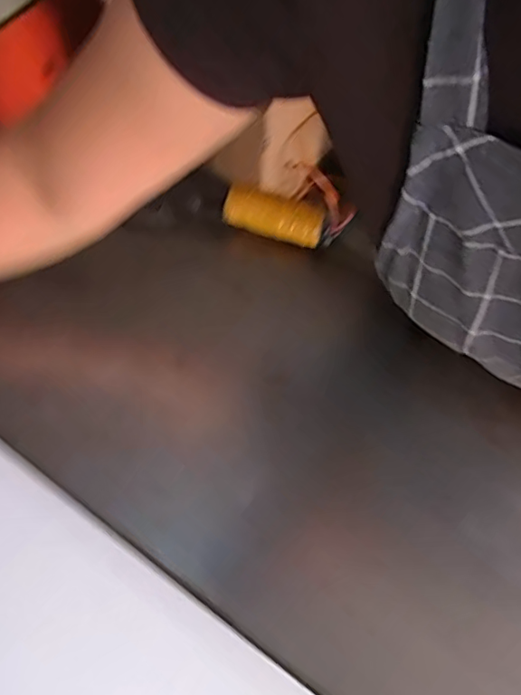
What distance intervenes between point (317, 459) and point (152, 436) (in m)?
0.159

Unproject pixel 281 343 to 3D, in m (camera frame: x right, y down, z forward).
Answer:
(0.021, -0.004, 0.552)

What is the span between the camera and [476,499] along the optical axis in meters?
0.463

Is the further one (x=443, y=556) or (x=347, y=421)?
(x=347, y=421)

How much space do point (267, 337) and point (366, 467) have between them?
0.158 meters

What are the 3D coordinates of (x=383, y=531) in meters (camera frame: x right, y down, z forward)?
(0.108, 0.162, 0.479)

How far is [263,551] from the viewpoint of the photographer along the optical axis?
491mm

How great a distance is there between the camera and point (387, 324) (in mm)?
549

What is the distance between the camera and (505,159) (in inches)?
8.52

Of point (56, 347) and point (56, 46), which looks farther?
point (56, 46)

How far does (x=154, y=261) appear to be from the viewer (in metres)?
0.519

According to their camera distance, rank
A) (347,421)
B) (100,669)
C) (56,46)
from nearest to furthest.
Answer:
(100,669) → (347,421) → (56,46)

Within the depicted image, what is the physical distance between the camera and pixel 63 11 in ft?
4.274

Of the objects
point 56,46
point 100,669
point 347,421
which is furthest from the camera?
point 56,46

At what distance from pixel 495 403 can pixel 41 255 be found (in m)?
0.402

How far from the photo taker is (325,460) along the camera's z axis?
52.3cm

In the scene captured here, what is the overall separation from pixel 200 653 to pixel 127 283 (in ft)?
1.079

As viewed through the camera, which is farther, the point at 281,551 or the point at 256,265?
the point at 256,265

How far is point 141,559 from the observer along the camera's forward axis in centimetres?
47.5

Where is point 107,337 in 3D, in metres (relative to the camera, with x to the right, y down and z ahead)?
(-0.142, -0.010, 0.503)

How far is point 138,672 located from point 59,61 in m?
1.393

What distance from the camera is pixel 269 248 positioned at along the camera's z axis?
0.546 metres

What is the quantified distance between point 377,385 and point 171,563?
25.5 centimetres
